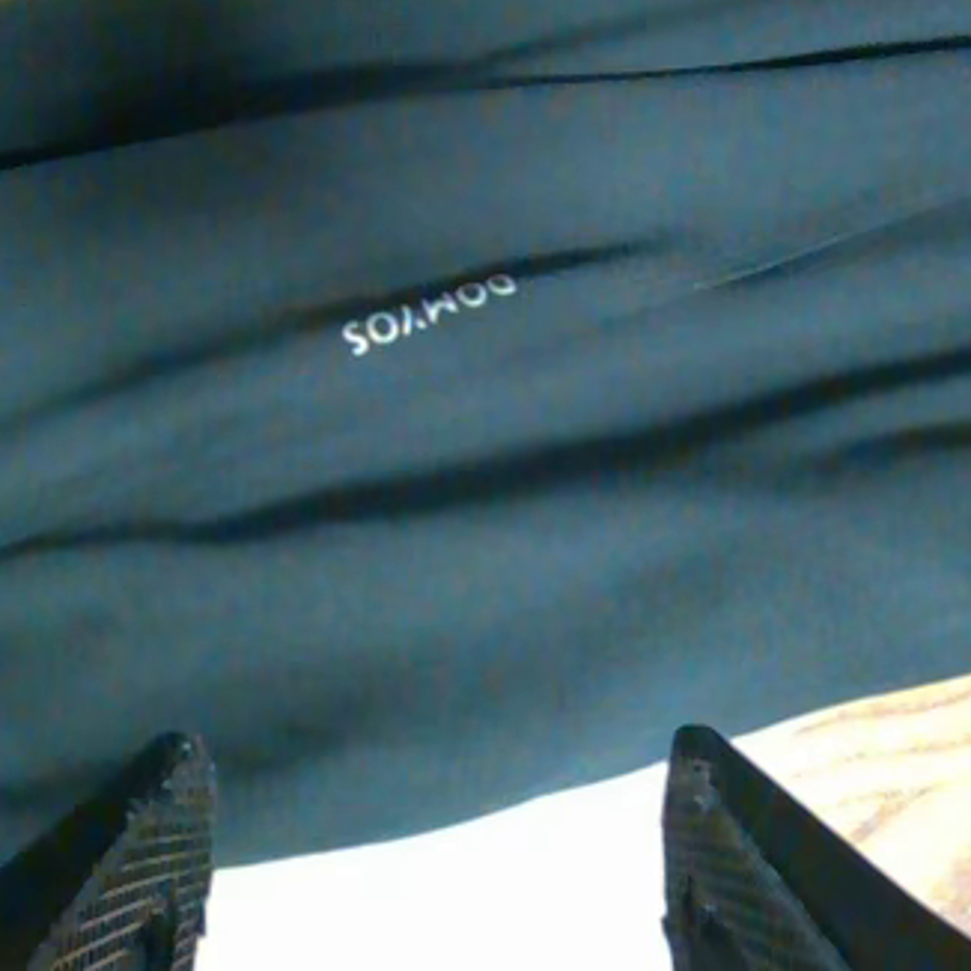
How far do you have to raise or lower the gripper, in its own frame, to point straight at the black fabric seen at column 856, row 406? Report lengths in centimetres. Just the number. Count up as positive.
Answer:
-2.6
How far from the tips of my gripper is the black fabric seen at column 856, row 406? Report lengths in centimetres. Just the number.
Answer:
18.5
